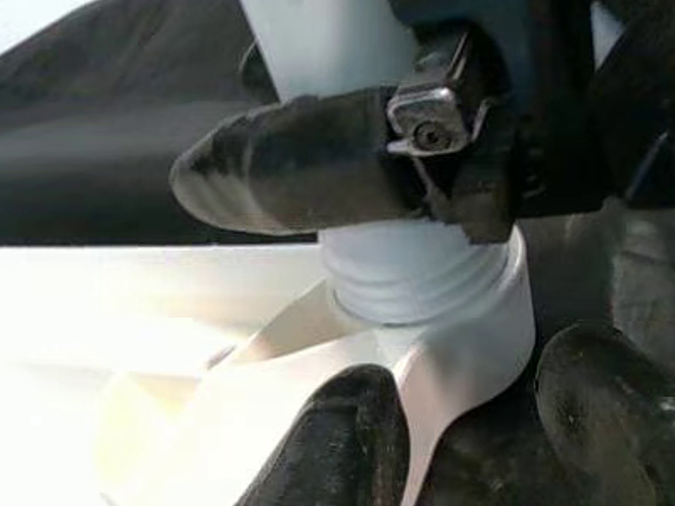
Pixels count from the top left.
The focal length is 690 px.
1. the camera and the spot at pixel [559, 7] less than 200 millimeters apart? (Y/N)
Y
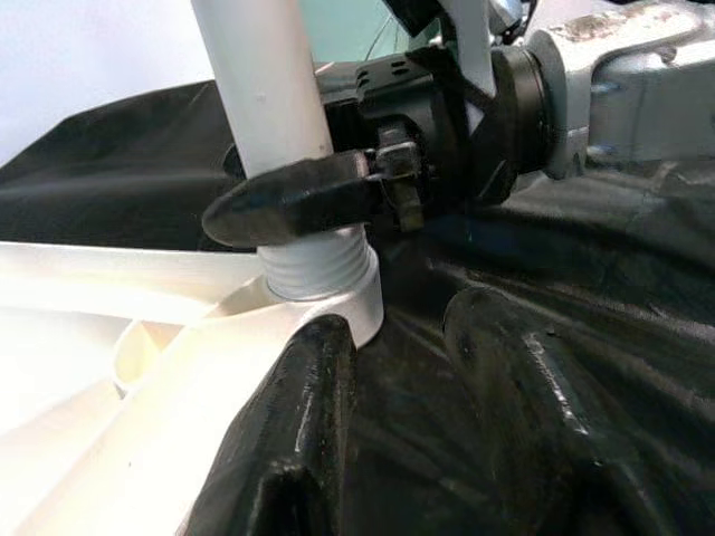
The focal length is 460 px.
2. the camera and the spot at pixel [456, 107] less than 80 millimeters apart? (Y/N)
N
